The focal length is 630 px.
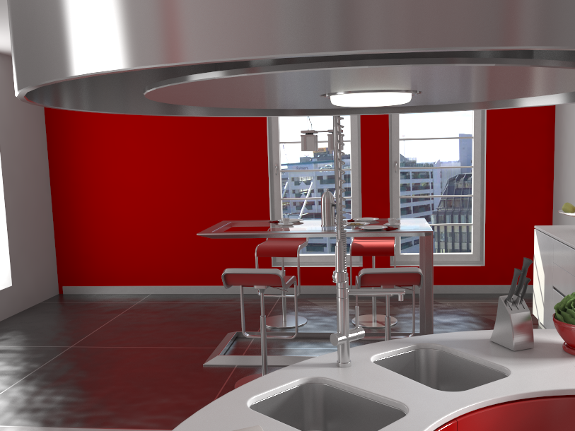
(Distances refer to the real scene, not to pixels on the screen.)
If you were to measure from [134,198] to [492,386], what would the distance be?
5.75 m

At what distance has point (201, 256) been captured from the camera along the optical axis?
7.03 meters

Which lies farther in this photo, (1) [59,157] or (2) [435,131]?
(1) [59,157]

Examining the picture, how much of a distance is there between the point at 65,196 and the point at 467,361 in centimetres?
597

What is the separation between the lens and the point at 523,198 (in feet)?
21.3

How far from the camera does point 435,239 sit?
678 cm

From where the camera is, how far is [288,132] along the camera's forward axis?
6874 mm

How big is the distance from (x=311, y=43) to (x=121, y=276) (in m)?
7.18

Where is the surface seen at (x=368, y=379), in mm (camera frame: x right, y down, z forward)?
(254, 513, 1938)

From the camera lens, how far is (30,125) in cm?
681

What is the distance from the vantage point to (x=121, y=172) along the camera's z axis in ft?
23.1

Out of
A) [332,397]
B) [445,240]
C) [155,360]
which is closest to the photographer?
[332,397]

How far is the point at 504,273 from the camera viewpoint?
6.59 metres

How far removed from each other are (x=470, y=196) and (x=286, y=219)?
266cm

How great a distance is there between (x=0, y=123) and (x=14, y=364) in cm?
257

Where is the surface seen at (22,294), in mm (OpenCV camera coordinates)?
(-2743, 828, 6596)

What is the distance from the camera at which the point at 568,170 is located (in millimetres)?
5904

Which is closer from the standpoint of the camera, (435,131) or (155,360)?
(155,360)

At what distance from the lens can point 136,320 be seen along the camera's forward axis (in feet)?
19.9

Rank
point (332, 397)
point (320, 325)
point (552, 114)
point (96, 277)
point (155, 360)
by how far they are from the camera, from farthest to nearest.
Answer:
point (96, 277) → point (552, 114) → point (320, 325) → point (155, 360) → point (332, 397)

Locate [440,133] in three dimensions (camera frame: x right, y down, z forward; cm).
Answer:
(163, -87, 665)

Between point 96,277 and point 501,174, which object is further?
point 96,277

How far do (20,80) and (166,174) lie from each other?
664cm
